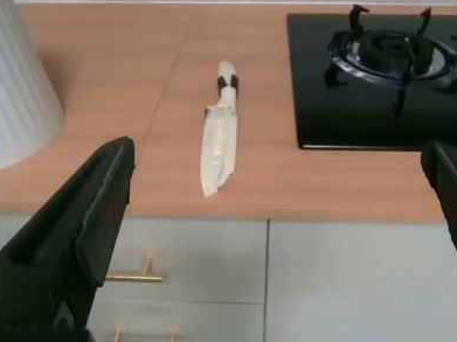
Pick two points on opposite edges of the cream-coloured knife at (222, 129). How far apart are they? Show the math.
True size ≈ 4.4 cm
Edges: (202, 128), (236, 130)
Size in the image = √((236 - 202)² + (130 - 128)²) = 34 px
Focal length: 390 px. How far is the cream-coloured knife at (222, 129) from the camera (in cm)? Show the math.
Distance = focal length · true size / size in the image = 390 · 4.4 / 34 = 50.5 cm
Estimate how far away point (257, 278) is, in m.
0.568
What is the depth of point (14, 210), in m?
0.419
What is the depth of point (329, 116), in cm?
50.9
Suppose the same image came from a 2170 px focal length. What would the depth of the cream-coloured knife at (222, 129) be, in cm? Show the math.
Distance = focal length · true size / size in the image = 2170 · 4.4 / 34 = 280.8 cm
